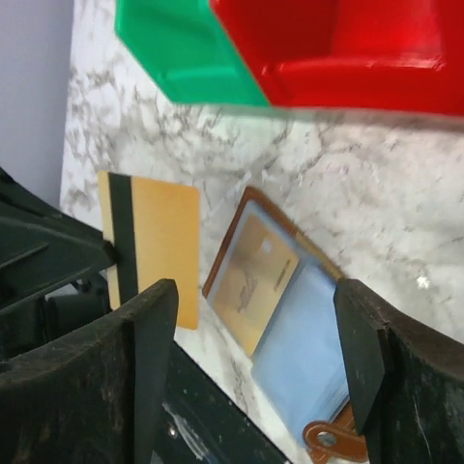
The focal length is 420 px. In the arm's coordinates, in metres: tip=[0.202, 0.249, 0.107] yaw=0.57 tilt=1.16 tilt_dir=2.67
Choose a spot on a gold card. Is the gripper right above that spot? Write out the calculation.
Gold card: pixel (263, 260)
Going straight down, the gripper lands at: (404, 274)
Error right in the picture ≈ -0.095 m
Error up in the picture ≈ 0.005 m
Picture right, in the arm's axes = (cos(yaw), sin(yaw)) = (cos(0.57), sin(0.57)) = (0.842, 0.540)
Picture up, in the arm's axes = (-sin(yaw), cos(yaw)) = (-0.540, 0.842)
Move = error right * picture right + error up * picture up = -0.095 * (0.842, 0.540) + 0.005 * (-0.540, 0.842) = (-0.083, -0.047) m
Goal = tip + move = (0.202, 0.249) + (-0.083, -0.047) = (0.119, 0.202) m
Distance to move = sqrt((-0.083)^2 + (-0.047)^2) = 0.095 m
Lined up (within 0.02 m)? 0.095 >= 0.02, so no
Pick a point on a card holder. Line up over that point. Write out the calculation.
Card holder: pixel (269, 287)
Going straight down, the gripper lands at: (404, 274)
Error right in the picture ≈ -0.092 m
Error up in the picture ≈ -0.012 m
Picture right, in the arm's axes = (cos(yaw), sin(yaw)) = (cos(0.57), sin(0.57)) = (0.842, 0.540)
Picture up, in the arm's axes = (-sin(yaw), cos(yaw)) = (-0.540, 0.842)
Move = error right * picture right + error up * picture up = -0.092 * (0.842, 0.540) + (-0.012) * (-0.540, 0.842) = (-0.071, -0.060) m
Goal = tip + move = (0.202, 0.249) + (-0.071, -0.060) = (0.131, 0.189) m
Distance to move = sqrt((-0.071)^2 + (-0.060)^2) = 0.093 m
Lined up before the move (within 0.02 m)? 0.093 >= 0.02, so no
